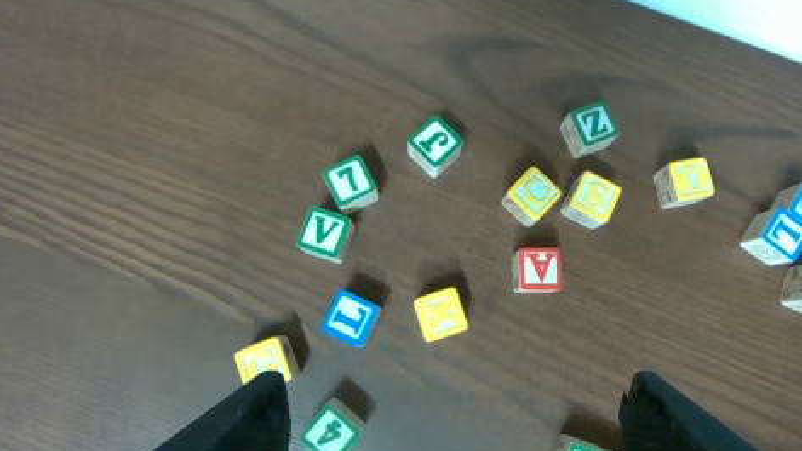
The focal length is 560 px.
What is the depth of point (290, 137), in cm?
42.7
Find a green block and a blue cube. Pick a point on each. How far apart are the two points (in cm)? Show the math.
Green block: at (336, 428), depth ≈ 35.7 cm
Blue cube: at (355, 312), depth ≈ 37.2 cm
Gap in the image plane ≈ 7.3 cm
Depth gap = 37.2 - 35.7 = 1.5 cm
Total distance = √(gap in the image plane² + depth gap²) = √(7.3² + 1.5²) = 7.5 cm
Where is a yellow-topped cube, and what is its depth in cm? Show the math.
Pixel: (441, 319)
Edges: (433, 292), (448, 336)
Size in pixels = √((448 - 433)² + (336 - 292)²) = 46 px
Actual size ≈ 3.1 cm
Distance from the camera = focal length × actual size / size in pixels = 560 × 3.1 / 46 = 37.7 cm
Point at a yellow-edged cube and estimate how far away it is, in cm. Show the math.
Pixel: (264, 358)
Edges: (240, 375), (292, 354)
Size in pixels = √((292 - 240)² + (375 - 354)²) = 56 px
Actual size ≈ 3.5 cm
Distance from the camera = focal length × actual size / size in pixels = 560 × 3.5 / 56 = 35.0 cm
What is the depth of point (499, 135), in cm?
43.8
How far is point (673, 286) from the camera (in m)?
0.420
